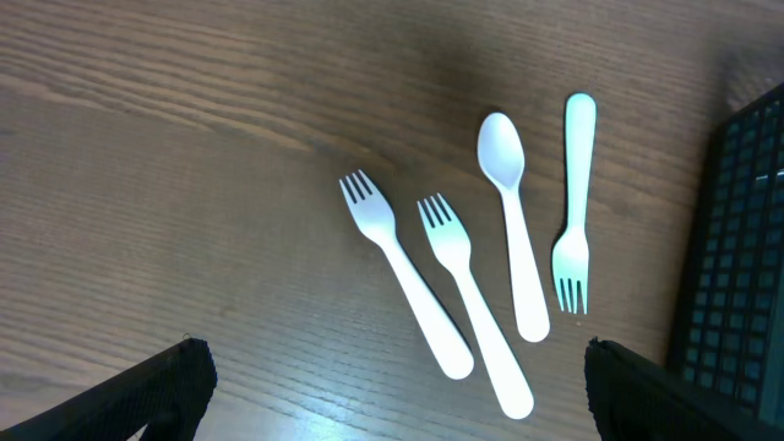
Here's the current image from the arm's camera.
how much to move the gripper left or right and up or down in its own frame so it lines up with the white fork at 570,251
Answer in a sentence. Move 12.4 cm to the right and 7.0 cm down.
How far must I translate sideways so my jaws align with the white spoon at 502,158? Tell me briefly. Around 8.0 cm to the right.
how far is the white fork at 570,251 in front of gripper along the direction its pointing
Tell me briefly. Still 17.0 cm.
